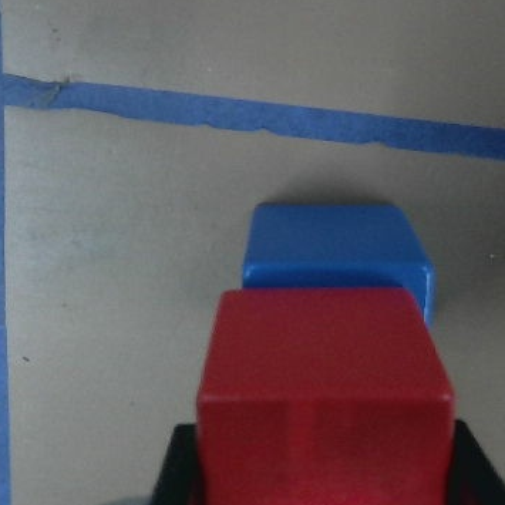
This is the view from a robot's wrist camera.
Query: How far forward is the blue block at (302, 246), measured from the fingertips along where the gripper points (cm)?
Result: About 2.4 cm.
Query: Tell me the sideways offset of the blue block at (302, 246) relative to the end effector. Measure in cm.
Result: Around 0.3 cm to the left.
Query: How far off are the gripper fingertips from the red block at (325, 403) (cm)?
Result: approx 4.2 cm
